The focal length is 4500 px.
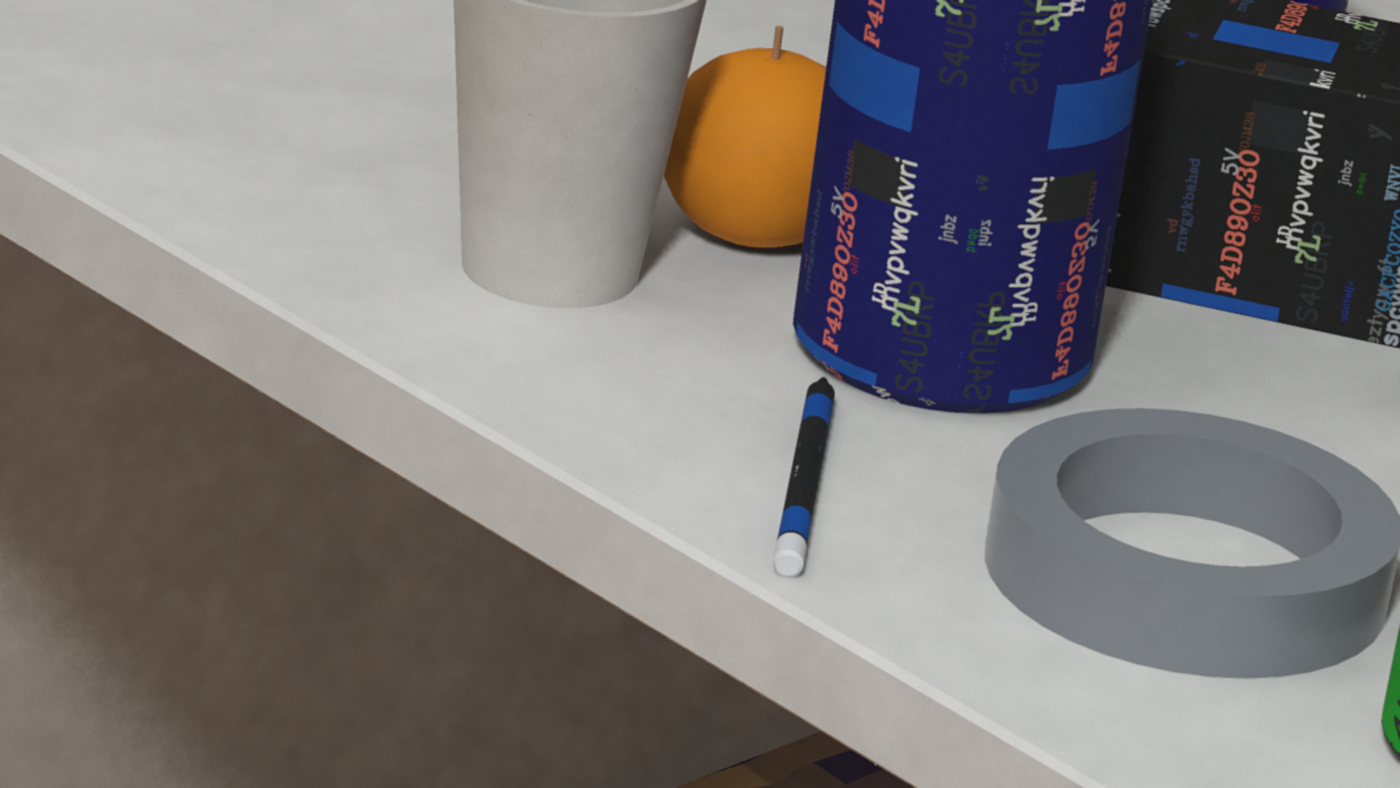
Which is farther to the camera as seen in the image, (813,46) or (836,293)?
(813,46)

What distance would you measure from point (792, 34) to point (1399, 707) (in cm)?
49.0

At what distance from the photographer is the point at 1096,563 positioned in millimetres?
1146

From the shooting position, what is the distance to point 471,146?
1.298 m

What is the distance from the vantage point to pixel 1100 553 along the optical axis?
3.777ft

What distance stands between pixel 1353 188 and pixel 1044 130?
141mm

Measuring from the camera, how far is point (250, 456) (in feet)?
6.521

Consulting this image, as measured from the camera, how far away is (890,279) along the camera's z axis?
1.257 metres

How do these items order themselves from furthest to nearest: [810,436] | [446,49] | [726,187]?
1. [446,49]
2. [726,187]
3. [810,436]

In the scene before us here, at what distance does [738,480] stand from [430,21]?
33.9cm

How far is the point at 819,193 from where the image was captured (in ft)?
4.179

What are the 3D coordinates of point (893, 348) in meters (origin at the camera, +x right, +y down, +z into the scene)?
(0.054, -0.013, 1.264)

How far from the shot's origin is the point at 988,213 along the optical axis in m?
1.242

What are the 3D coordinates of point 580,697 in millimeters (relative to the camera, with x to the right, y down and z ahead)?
(-59, 150, 2216)

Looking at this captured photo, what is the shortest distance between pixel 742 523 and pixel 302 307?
0.548 ft

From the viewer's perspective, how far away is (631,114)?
4.205 ft

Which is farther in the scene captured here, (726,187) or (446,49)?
(446,49)

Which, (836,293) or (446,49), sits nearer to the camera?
(836,293)

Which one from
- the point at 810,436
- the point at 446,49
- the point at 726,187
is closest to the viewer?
the point at 810,436

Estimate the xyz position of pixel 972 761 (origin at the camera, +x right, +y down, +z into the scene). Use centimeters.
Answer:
(6.8, 9.2, 112.1)

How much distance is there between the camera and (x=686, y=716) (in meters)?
2.282

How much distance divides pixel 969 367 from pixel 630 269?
0.376 feet

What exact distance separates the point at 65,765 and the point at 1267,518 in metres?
0.884
